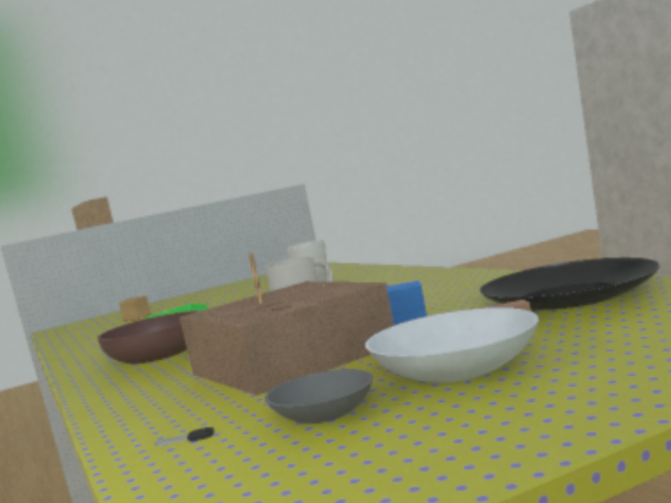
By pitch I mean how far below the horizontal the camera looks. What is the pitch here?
~6 degrees

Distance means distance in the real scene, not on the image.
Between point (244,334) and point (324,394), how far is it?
~4.3 inches

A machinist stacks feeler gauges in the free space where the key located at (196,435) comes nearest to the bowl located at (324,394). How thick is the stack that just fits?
~2.1 inches

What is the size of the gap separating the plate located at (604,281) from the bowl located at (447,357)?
~3.6 inches

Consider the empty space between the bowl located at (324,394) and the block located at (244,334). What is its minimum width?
~2.8 inches

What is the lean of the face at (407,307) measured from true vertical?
~0 degrees

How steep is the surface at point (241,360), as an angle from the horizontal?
~89 degrees

